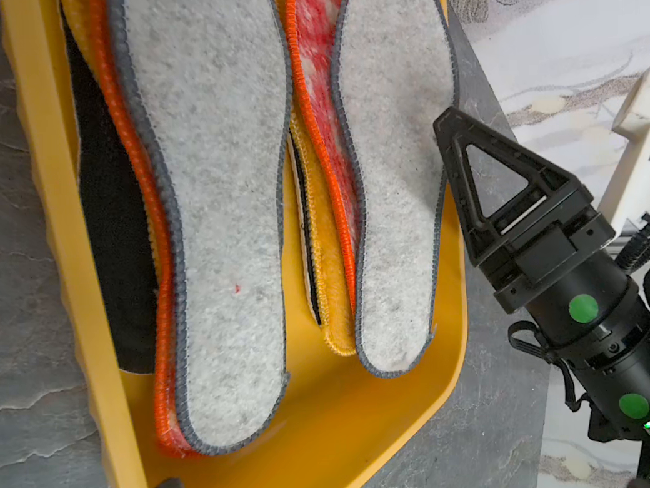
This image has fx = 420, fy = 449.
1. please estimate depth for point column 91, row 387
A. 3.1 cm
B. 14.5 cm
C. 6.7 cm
B. 14.5 cm
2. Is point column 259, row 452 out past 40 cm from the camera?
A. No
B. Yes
A. No
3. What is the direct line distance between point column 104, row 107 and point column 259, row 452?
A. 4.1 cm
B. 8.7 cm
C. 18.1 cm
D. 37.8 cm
C. 18.1 cm
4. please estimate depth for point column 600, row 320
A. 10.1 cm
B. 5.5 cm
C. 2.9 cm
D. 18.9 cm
D. 18.9 cm
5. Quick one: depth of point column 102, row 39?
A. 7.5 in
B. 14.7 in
A. 7.5 in
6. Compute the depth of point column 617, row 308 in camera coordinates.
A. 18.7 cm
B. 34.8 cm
A. 18.7 cm
